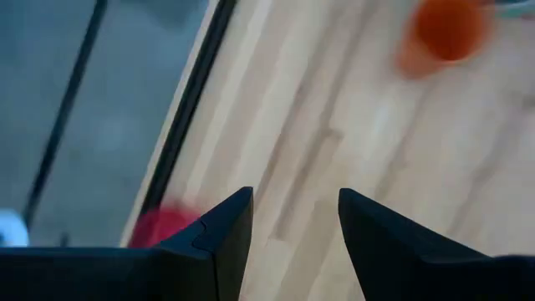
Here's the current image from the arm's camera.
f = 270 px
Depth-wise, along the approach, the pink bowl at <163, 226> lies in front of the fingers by 23.8 centimetres.
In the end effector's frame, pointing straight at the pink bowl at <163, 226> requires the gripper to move down.
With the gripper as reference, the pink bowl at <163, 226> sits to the left.
